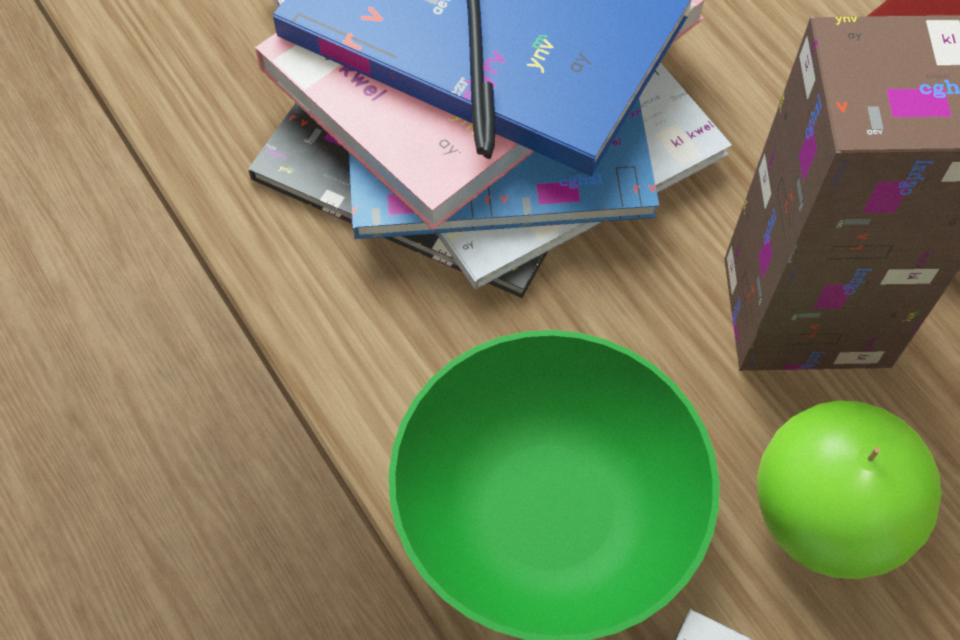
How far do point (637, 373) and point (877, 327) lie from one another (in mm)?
114

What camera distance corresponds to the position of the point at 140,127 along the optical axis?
27.36 inches

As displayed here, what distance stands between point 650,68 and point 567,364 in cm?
16.5

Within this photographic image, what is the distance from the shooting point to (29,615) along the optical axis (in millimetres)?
1512

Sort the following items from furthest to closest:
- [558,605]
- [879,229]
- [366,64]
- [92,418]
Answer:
[92,418], [366,64], [558,605], [879,229]

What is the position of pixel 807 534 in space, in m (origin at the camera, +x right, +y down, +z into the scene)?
(0.139, 0.091, 0.536)

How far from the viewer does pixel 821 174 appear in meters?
0.48

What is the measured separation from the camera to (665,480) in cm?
58.4

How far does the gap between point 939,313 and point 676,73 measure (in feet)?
0.65

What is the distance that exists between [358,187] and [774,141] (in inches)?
8.26

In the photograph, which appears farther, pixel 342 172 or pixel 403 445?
pixel 342 172

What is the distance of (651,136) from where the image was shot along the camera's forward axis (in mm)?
671

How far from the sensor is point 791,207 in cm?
52.7

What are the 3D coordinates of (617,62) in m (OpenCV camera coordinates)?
(0.069, -0.129, 0.635)

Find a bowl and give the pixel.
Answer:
(554, 486)

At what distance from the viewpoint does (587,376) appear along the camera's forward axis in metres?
0.60

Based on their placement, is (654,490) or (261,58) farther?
(261,58)

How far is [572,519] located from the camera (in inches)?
23.16
